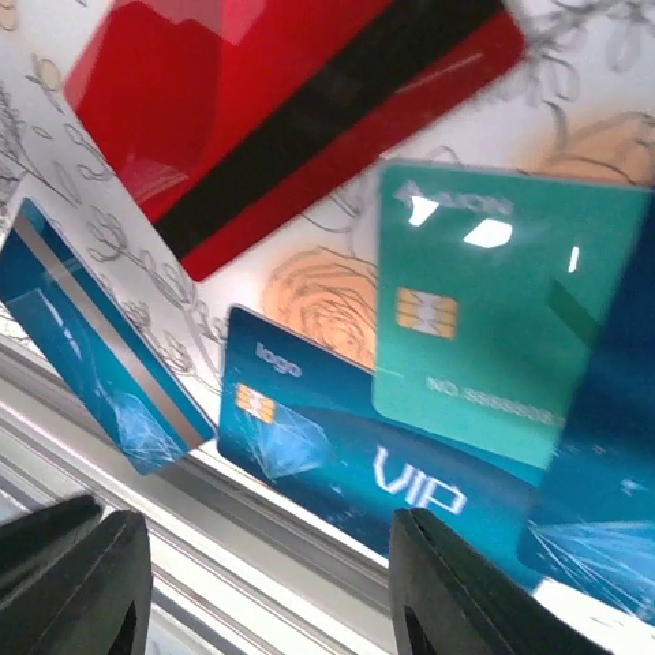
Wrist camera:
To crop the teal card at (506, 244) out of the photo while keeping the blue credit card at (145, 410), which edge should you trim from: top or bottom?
top
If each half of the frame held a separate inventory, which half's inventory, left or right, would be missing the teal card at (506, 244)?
left
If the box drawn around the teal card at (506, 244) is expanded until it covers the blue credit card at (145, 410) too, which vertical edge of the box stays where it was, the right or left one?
right
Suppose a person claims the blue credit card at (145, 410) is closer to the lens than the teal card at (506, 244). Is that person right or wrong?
wrong
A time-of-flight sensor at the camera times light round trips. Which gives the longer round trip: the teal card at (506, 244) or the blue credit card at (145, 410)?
the blue credit card
